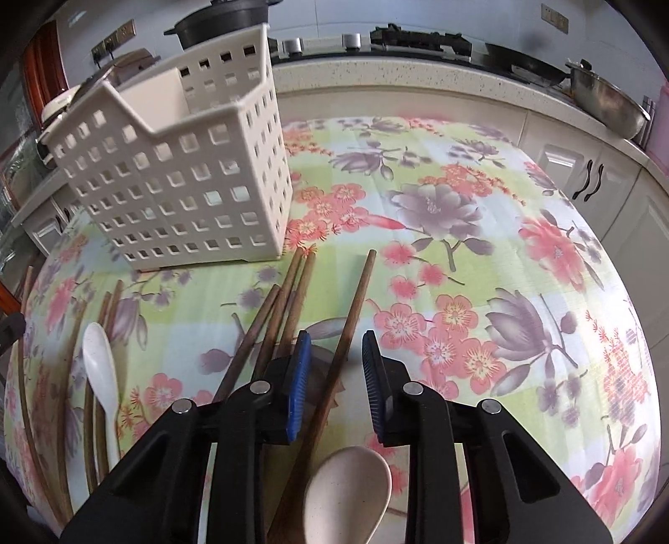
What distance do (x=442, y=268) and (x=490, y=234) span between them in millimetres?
61

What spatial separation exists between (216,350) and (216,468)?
10.2 centimetres

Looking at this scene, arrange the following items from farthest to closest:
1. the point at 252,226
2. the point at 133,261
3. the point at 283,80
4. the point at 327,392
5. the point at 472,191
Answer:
the point at 283,80, the point at 472,191, the point at 133,261, the point at 252,226, the point at 327,392

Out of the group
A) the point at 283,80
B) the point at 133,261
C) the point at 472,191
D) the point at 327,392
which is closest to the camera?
the point at 327,392

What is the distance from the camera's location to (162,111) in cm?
11.1

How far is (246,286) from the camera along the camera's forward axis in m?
0.163

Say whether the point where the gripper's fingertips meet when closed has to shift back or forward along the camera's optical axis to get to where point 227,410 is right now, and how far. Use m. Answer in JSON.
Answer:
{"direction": "back", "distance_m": 0.065}

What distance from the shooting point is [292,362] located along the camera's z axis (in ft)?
0.306

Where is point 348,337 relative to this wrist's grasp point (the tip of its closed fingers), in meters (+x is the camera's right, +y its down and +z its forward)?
(0.006, -0.003, 0.009)

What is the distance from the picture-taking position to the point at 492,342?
12.8cm

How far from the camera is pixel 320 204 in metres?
0.209

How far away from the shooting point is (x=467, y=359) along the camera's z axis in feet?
0.409

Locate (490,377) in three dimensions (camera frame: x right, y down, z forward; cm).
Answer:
(8.5, 5.5, 11.6)

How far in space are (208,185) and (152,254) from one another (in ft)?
0.292

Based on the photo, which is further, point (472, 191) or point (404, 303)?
point (472, 191)

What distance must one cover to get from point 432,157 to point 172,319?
294 millimetres

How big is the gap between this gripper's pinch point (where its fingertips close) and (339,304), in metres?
0.030

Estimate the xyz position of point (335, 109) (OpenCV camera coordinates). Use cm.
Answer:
(-0.1, -24.6, 32.5)

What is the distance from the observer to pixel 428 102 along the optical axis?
1.013ft

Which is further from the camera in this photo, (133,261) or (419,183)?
(419,183)

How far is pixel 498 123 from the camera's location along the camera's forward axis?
32.4 centimetres

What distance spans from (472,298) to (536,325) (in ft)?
0.168

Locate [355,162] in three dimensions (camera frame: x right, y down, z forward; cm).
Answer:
(2.0, -11.8, 24.9)

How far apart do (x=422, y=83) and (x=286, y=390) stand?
0.392 meters

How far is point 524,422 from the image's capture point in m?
0.097

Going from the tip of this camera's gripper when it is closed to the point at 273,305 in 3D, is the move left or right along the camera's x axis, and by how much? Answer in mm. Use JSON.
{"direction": "left", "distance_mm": 39}
